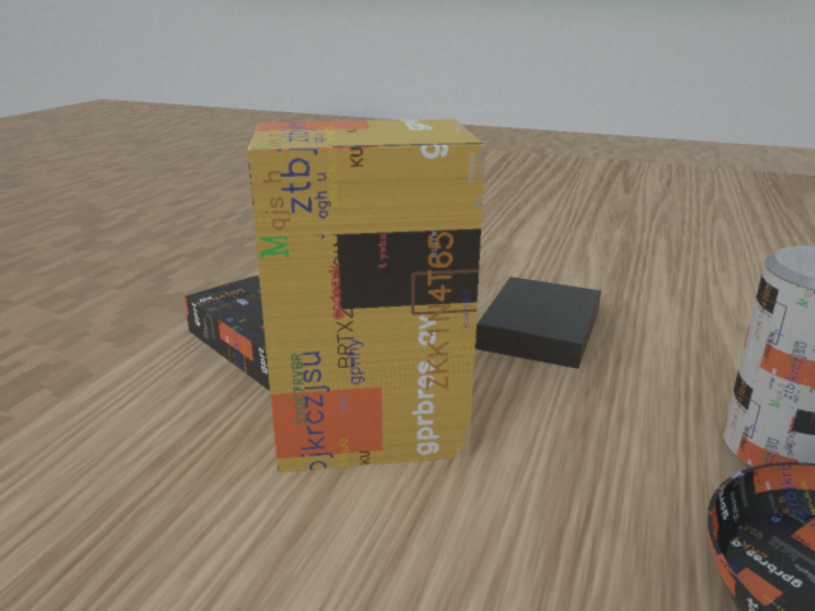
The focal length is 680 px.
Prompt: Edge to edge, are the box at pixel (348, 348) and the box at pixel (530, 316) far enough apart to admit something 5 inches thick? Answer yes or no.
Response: no

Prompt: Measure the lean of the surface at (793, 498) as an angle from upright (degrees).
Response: about 27 degrees

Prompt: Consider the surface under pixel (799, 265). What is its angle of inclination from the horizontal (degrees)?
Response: about 1 degree

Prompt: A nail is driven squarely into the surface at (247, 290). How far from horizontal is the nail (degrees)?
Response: about 90 degrees

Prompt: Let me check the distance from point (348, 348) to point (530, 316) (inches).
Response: about 8 inches

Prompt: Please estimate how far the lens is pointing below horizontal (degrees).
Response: about 25 degrees

